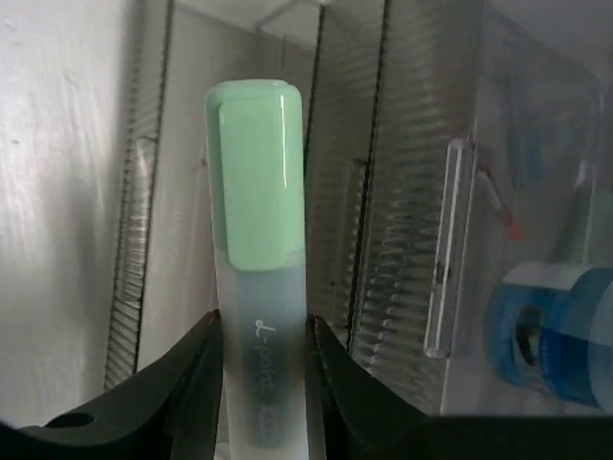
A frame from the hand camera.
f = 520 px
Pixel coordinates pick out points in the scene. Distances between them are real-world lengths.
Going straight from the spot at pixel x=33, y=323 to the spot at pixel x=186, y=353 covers 17.1 cm.
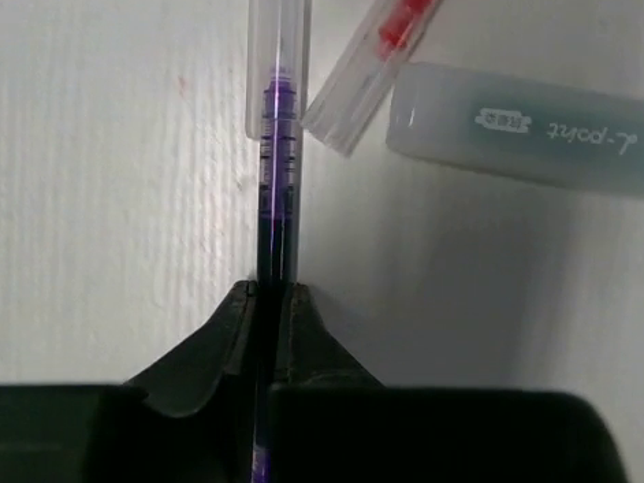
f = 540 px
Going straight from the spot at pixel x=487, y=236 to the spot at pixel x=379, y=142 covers 3.8 cm.
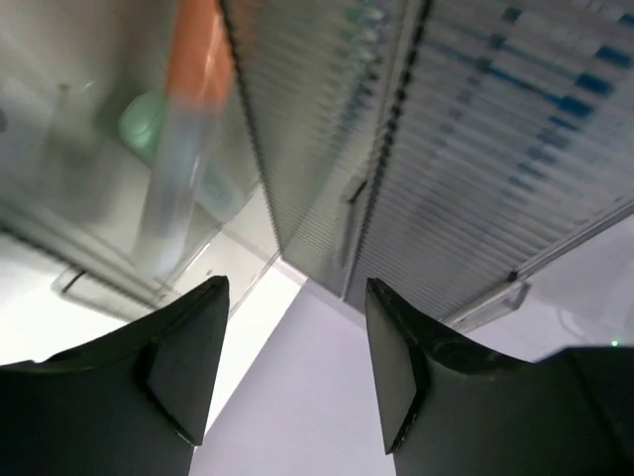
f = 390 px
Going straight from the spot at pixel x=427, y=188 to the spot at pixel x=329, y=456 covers 69.4 cm.
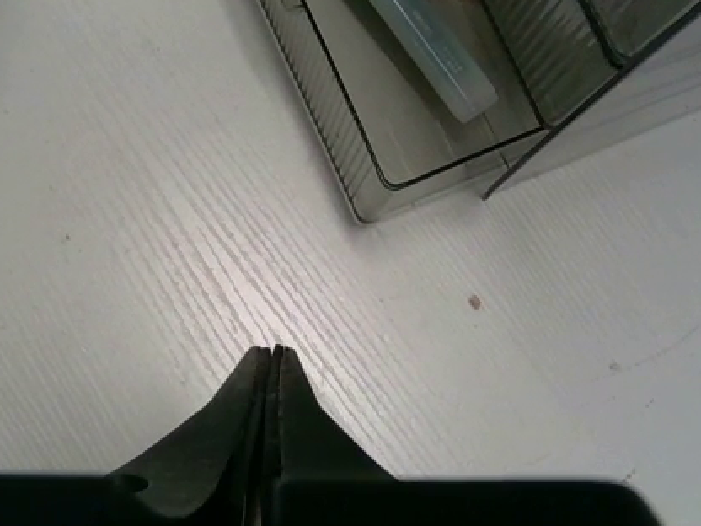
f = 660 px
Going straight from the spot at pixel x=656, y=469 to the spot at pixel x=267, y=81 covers 25.8 cm.
